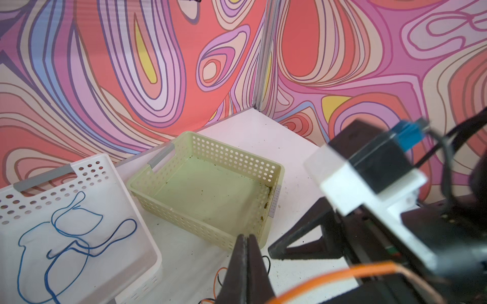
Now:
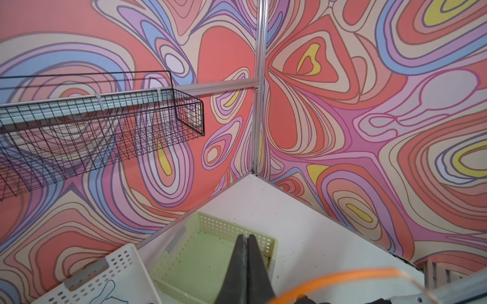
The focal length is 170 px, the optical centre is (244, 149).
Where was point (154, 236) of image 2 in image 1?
[137, 156]
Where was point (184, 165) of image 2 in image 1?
[173, 74]
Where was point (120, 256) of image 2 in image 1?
[91, 166]
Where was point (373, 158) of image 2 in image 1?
[415, 83]
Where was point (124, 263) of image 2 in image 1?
[98, 176]
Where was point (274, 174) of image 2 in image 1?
[279, 111]
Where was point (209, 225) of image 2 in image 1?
[203, 148]
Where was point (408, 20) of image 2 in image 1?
out of view
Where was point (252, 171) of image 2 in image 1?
[254, 107]
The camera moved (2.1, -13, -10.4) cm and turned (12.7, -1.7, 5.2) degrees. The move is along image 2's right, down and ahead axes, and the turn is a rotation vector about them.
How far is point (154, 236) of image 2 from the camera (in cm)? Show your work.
Same point in image 1: (137, 156)
Lens distortion: small, but non-square pixels can throw off triangulation
Estimated depth ≈ 62.5 cm
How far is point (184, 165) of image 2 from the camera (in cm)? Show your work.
Same point in image 1: (173, 74)
Lens distortion: small, but non-square pixels can throw off triangulation
Estimated depth ≈ 65.7 cm
